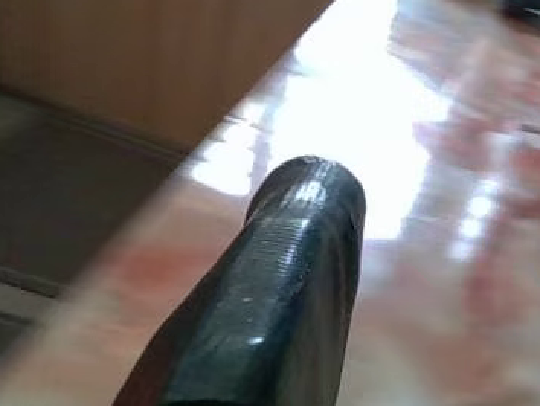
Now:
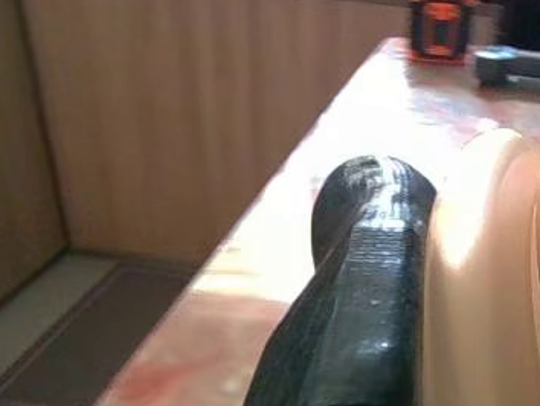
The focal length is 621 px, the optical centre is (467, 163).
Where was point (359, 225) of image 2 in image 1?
on the gripper
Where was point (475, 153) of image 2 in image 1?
moved
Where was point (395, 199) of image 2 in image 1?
on the gripper
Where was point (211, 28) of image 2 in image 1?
out of view
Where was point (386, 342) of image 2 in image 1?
on the gripper
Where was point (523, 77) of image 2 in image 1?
out of view
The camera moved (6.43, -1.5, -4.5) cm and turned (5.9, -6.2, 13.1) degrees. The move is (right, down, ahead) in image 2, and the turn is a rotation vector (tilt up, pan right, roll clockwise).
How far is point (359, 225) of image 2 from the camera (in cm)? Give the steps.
Match in image 1: it moves with the camera, so can't triangulate
Depth ≈ 8.2 cm
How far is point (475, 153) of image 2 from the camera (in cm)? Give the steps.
Match in image 1: it moved, so can't triangulate
Depth ≈ 10.0 cm
